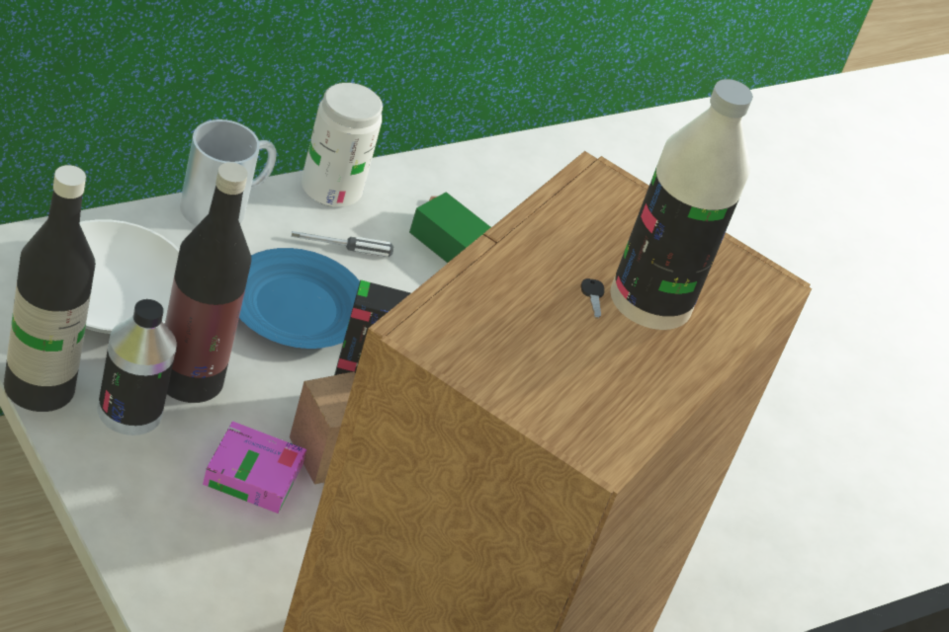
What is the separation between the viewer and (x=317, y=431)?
2.345 meters

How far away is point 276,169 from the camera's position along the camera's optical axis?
3.259 meters

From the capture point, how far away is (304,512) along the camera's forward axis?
234.6 centimetres

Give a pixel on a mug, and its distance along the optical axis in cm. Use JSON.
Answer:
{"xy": [216, 151], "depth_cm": 263.9}

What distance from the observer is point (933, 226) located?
9.726ft

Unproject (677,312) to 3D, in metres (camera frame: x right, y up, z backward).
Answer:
(0.163, 0.003, -1.787)

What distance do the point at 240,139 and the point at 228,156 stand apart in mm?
33

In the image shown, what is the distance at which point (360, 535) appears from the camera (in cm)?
184.0

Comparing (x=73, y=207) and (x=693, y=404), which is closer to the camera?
(x=693, y=404)

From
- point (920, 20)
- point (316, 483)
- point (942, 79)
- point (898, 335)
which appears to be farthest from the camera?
point (920, 20)

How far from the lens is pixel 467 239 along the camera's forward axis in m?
2.661

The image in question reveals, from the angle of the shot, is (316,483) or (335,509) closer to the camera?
(335,509)

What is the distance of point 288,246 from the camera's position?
2638 millimetres

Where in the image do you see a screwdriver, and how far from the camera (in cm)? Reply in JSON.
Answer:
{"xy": [353, 244], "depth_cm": 264.6}

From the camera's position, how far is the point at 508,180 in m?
2.825

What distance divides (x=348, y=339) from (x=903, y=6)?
2.711 metres

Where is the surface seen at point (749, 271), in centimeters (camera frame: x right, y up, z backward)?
(23.2, 3.8, -187.6)

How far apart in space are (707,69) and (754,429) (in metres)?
1.142

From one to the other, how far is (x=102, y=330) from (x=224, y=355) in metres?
0.141
